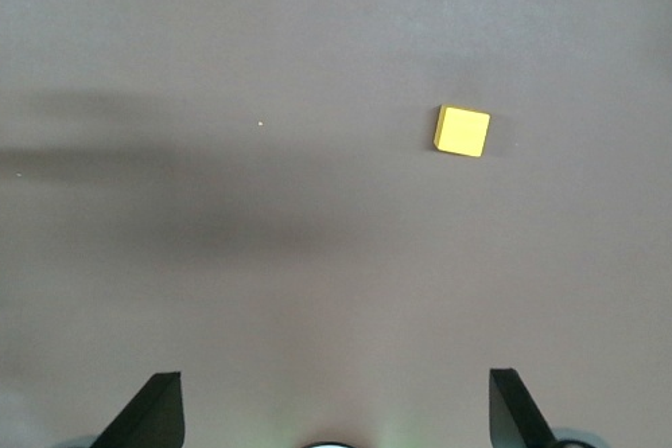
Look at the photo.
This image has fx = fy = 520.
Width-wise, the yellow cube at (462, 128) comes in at 5.6 centimetres.
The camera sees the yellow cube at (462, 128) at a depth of 58.3 centimetres.
